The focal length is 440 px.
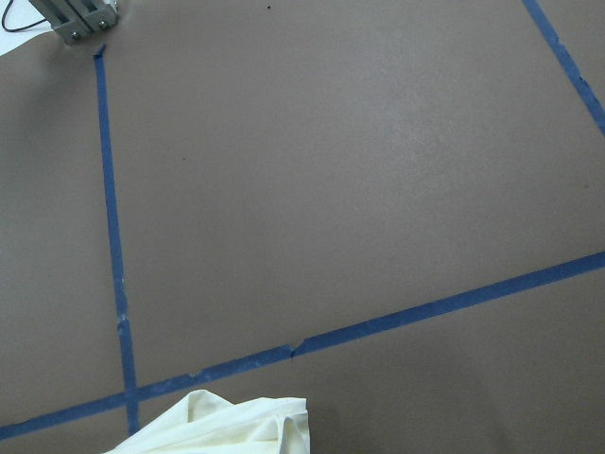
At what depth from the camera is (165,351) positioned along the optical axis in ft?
1.09

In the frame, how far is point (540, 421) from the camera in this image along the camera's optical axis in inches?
10.51

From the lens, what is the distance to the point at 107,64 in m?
0.45

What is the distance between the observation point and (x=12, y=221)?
16.05 inches

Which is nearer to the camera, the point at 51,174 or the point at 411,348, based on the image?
the point at 411,348

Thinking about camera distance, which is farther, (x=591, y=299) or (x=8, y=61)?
(x=8, y=61)

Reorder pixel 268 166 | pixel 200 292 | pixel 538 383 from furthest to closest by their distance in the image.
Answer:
pixel 268 166 → pixel 200 292 → pixel 538 383

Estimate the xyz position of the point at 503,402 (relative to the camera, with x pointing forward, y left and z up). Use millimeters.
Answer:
(274, -126, -111)

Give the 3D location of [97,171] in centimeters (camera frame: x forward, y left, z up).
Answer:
(40.6, 19.1, 5.0)

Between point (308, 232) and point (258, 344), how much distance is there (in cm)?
9.2

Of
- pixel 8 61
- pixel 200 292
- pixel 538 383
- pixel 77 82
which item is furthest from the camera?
pixel 8 61

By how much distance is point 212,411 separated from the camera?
299mm

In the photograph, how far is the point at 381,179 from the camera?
0.34m

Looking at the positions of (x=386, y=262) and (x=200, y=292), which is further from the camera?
(x=200, y=292)

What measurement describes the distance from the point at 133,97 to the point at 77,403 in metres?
0.28

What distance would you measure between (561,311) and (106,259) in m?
0.35

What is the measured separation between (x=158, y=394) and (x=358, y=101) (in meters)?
0.28

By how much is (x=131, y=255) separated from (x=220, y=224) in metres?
0.08

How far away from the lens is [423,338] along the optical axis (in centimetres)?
29.7

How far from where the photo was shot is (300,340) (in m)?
0.31

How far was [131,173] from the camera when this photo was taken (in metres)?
0.40

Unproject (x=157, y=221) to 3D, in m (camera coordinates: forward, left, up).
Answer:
(0.374, 0.125, 0.003)

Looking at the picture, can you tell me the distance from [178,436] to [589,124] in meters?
0.37
